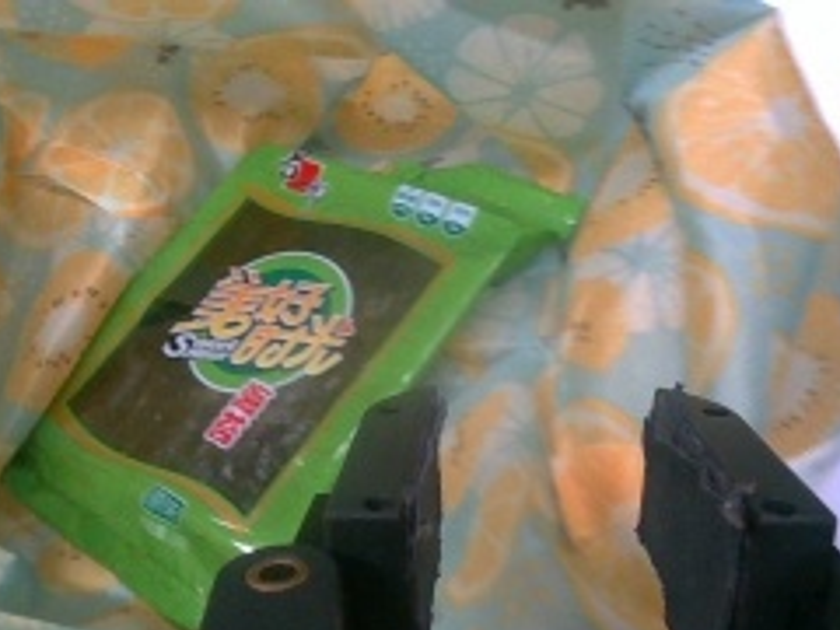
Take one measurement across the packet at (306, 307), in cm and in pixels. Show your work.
Actual size ~ 14.8 cm
Endpoints: (85, 551), (433, 168)
Size in the image = sqrt((433 - 85)**2 + (551 - 168)**2) = 517 px
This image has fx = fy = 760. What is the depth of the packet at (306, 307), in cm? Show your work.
Distance = focal length * actual size / size in the image = 760 * 14.8 / 517 = 21.8 cm
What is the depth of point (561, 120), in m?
0.211
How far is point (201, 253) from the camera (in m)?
0.231
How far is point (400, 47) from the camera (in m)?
0.206
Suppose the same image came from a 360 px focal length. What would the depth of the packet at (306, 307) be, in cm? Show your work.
Distance = focal length * actual size / size in the image = 360 * 14.8 / 517 = 10.3 cm
